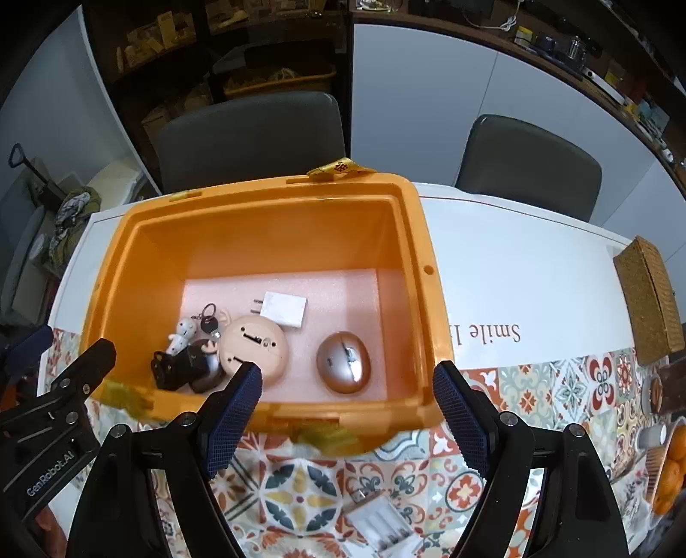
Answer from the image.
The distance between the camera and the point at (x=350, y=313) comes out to 30 centimetres.
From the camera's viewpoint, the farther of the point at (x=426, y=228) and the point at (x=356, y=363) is the point at (x=356, y=363).
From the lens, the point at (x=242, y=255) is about 28 centimetres away.
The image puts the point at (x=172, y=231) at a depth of 22 centimetres.
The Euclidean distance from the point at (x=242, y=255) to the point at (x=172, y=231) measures 9 centimetres.
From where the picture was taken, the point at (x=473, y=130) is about 33 centimetres away.
